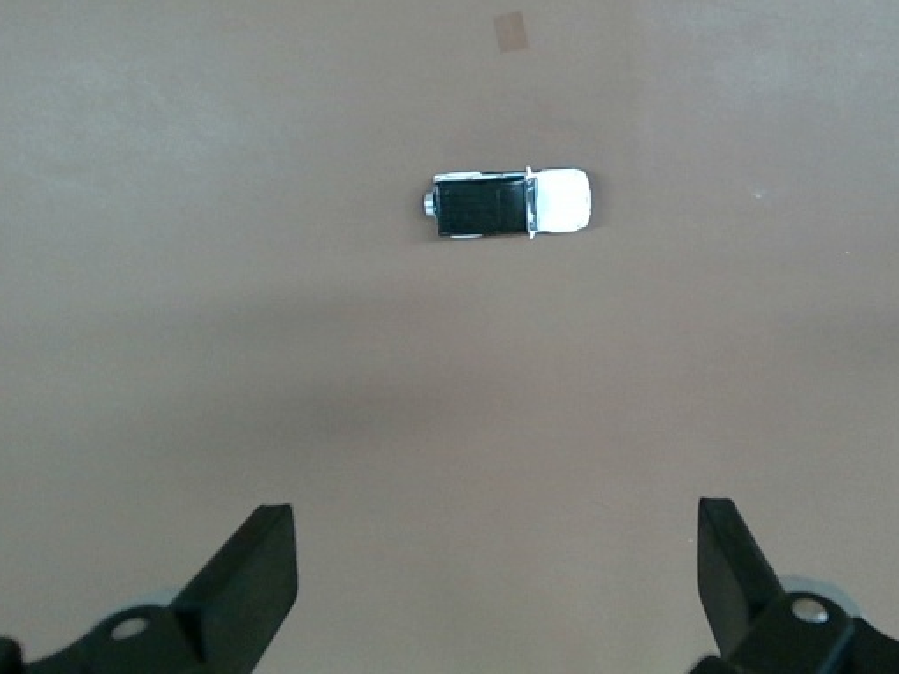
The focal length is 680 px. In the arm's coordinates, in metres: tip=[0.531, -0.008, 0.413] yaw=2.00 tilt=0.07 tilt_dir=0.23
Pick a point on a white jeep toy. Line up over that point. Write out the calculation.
White jeep toy: pixel (512, 203)
Spot straight below the gripper: (539, 253)
Offset right in the picture ≈ -0.019 m
Offset up in the picture ≈ 0.045 m
Picture right, in the arm's axes = (cos(yaw), sin(yaw)) = (cos(2.00), sin(2.00)) = (-0.416, 0.909)
Picture up, in the arm's axes = (-sin(yaw), cos(yaw)) = (-0.909, -0.416)
Move = offset right × picture right + offset up × picture up = -0.019 × (-0.416, 0.909) + 0.045 × (-0.909, -0.416) = (-0.033, -0.036) m
New position = tip + move = (0.531, -0.008) + (-0.033, -0.036) = (0.498, -0.044) m
Distance to move = √((-0.033)² + (-0.036)²) = 0.049 m
Lined up before moving (within 0.02 m)? 0.049 ≥ 0.02, so no
